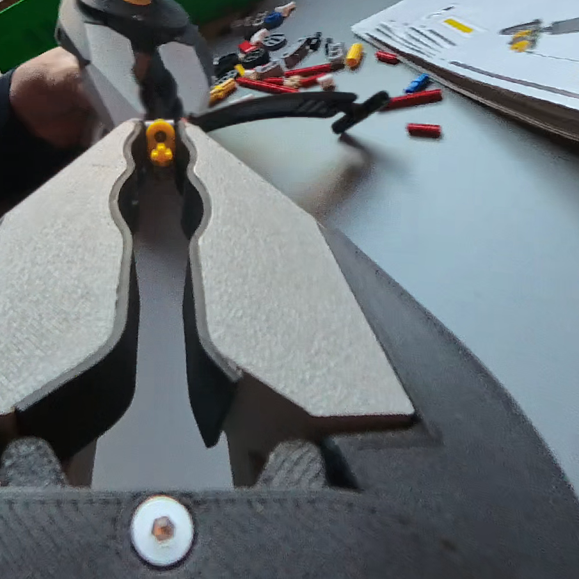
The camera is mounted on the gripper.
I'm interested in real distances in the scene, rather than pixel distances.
(1) Can you measure the point at (176, 199) to the point at (530, 156)?
Solution: ~17.1 cm
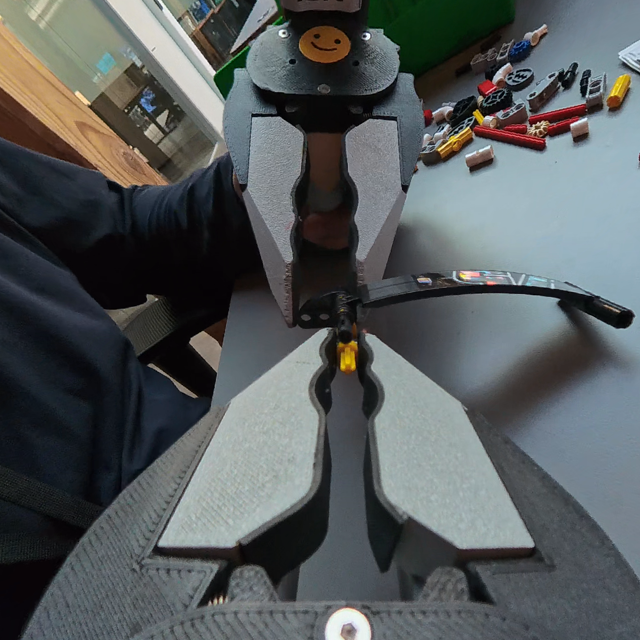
(2) Can you measure the point at (398, 164) to the point at (186, 155)?
Solution: ~490.7 cm
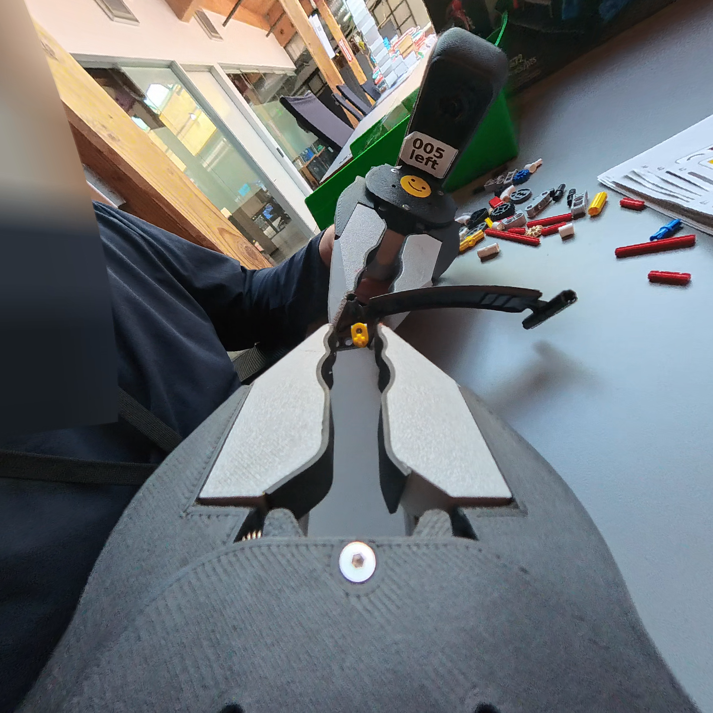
(3) Can you measure the point at (327, 34) to the point at (211, 489)?
Solution: ~718.1 cm
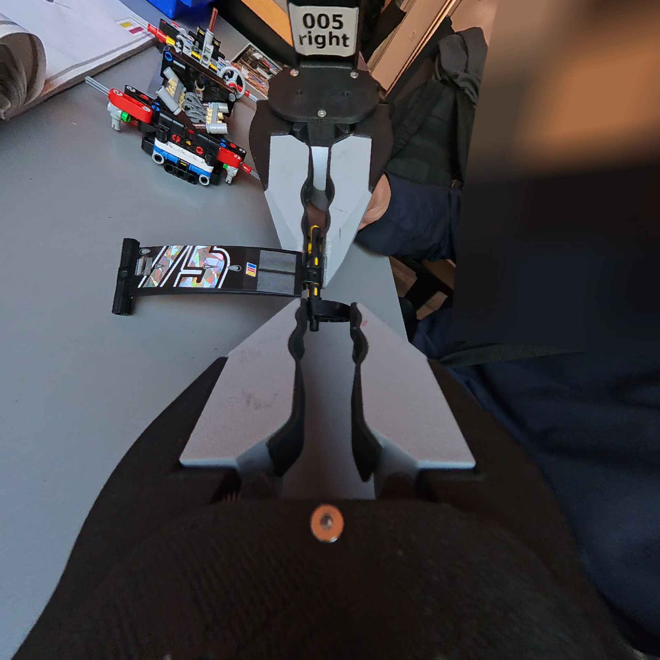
(4) Can you measure the point at (524, 395) to the point at (77, 429)?
Solution: ~30.5 cm
